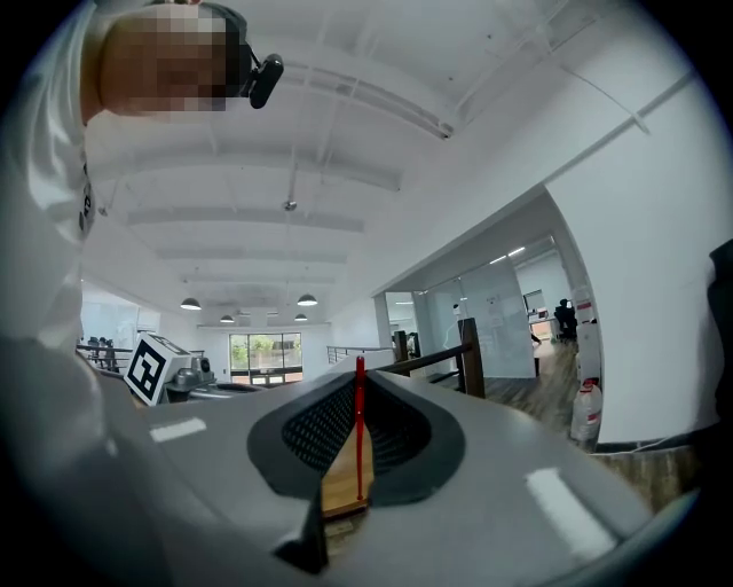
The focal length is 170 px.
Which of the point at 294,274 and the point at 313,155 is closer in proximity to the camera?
the point at 313,155

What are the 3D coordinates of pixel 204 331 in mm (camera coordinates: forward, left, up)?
(5754, 6768, -1979)

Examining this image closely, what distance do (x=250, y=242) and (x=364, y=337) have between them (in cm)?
402.1

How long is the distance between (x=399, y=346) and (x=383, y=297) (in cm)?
180.5

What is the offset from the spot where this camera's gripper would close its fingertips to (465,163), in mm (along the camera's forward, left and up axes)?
(1491, -1232, 1501)

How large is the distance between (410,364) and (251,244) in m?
4.599

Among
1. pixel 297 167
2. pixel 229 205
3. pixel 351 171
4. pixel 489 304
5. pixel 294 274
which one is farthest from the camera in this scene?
pixel 294 274

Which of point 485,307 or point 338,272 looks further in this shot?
point 338,272

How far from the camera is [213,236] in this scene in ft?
11.049

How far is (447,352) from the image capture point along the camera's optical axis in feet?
5.091

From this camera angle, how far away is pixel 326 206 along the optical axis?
11.180 feet

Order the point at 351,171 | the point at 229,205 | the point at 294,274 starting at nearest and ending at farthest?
the point at 351,171 → the point at 229,205 → the point at 294,274

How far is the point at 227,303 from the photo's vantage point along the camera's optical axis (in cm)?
621.2

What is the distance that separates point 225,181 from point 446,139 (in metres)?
3.552

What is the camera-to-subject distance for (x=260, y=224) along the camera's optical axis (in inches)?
135.71

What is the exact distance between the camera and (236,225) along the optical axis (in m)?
3.286

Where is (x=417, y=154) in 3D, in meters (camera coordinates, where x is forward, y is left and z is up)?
(2.259, -0.878, 2.078)

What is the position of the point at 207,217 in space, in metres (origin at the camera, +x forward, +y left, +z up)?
(2.742, 3.215, 1.436)

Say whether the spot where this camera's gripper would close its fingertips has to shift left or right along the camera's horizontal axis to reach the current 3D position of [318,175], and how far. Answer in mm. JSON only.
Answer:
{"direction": "left", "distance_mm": 658}

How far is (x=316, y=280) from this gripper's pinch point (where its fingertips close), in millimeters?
6353

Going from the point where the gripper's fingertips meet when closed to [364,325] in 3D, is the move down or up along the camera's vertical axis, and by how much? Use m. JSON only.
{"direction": "down", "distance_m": 1.053}

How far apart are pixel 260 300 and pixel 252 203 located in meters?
4.836

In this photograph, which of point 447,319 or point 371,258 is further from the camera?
point 447,319

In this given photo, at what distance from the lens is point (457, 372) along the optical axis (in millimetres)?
1524

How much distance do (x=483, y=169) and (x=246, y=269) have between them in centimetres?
613.9

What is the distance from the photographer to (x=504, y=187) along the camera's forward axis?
124.0 centimetres

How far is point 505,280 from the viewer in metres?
2.962
